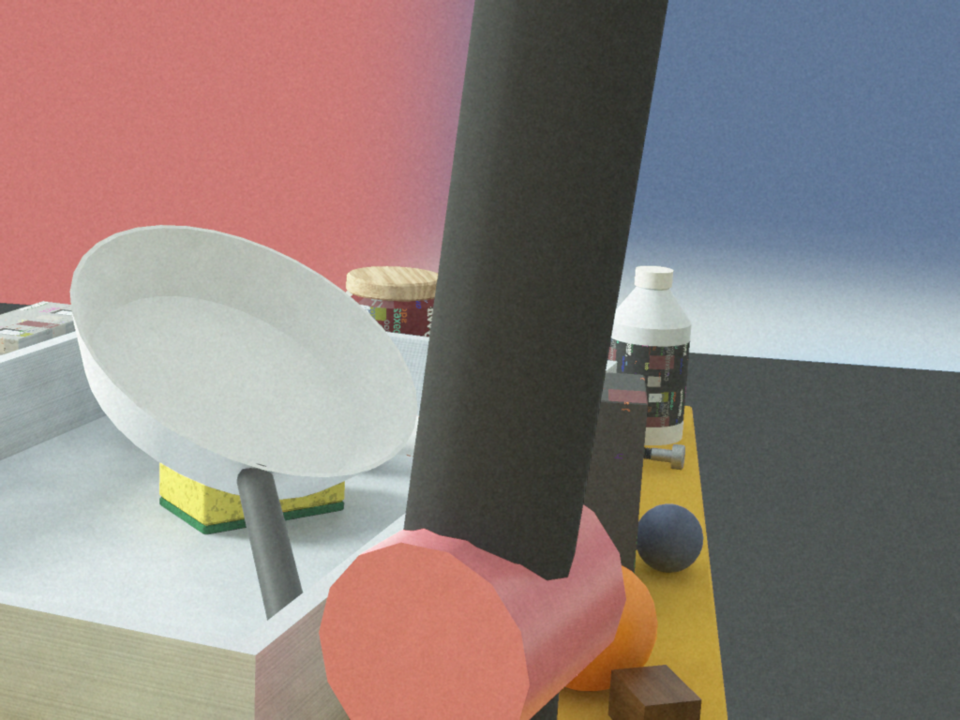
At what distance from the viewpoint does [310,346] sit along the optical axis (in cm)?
110.9

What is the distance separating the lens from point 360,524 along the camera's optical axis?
1.02 metres

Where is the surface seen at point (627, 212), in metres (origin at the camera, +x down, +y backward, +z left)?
(-0.052, -0.545, -0.052)

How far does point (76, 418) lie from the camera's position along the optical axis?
1.20m

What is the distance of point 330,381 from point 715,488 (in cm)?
298.0

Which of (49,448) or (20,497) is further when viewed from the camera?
(49,448)

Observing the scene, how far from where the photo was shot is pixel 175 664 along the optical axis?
2.181 ft

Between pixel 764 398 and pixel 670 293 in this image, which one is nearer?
pixel 670 293

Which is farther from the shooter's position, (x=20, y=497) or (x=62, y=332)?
(x=62, y=332)

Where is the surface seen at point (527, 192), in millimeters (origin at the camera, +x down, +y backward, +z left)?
(-56, -526, -16)

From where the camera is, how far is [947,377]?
531.5 centimetres

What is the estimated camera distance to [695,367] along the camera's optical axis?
207.64 inches

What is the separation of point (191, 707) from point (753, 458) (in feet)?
12.11

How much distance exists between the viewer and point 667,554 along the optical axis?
37.62 inches

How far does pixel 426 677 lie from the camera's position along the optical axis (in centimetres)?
56.4

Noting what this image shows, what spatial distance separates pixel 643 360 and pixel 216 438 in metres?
0.39

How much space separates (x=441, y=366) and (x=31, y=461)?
64.4cm
